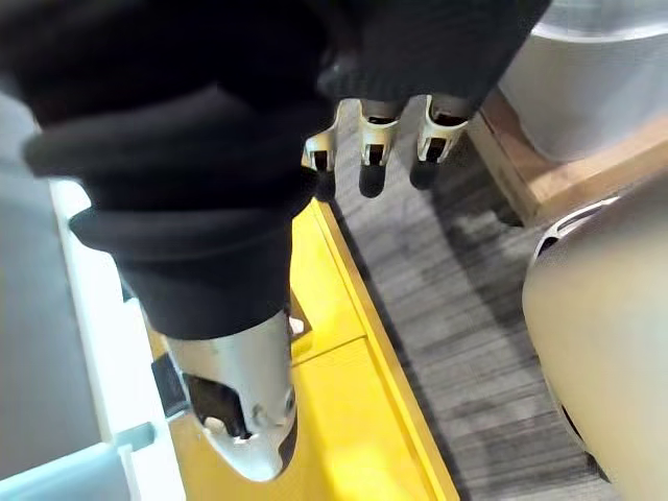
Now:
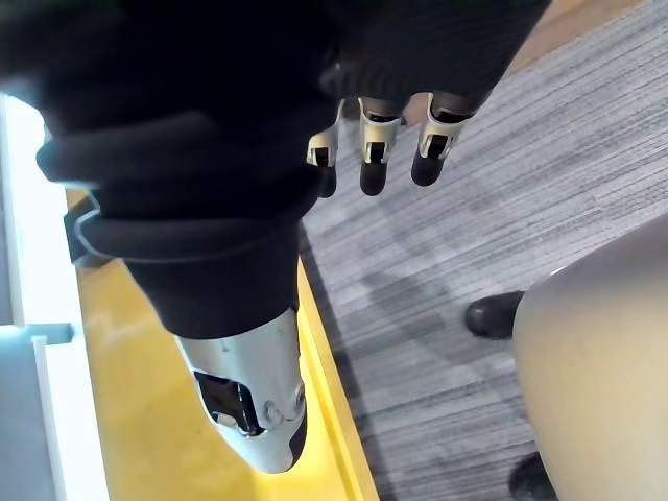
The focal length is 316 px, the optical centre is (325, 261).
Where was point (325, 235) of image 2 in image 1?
[431, 348]
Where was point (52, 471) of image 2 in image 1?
out of view
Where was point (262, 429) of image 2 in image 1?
on the gripper
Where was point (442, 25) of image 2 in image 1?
on the gripper
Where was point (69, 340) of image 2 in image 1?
[152, 441]
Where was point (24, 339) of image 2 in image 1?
[112, 453]
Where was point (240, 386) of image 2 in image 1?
on the gripper
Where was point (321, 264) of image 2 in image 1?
[432, 383]
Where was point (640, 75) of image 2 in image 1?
out of view
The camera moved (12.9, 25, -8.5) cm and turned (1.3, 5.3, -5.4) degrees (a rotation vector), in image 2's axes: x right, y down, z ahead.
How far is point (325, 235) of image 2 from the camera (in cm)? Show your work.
Same point in image 1: (431, 348)
Lens distortion: small
With the camera's turn undone = (431, 348) rotated by (-1.3, -5.3, 5.4) degrees = (391, 362)
Shift in y = 362 - 235 = 127 px
Pixels from centre = 362 - 261 = 101 px
Depth = (focal length * move down - pixels from centre * move ahead) / shift = (316 * 25 - 101 * (-8.5)) / 127 = (7900 - (-858.5)) / 127 = 8758.5 / 127 = 69.0 cm
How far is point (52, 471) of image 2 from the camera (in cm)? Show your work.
Same point in image 1: out of view, so can't triangulate
Estimated depth: about 76.7 cm
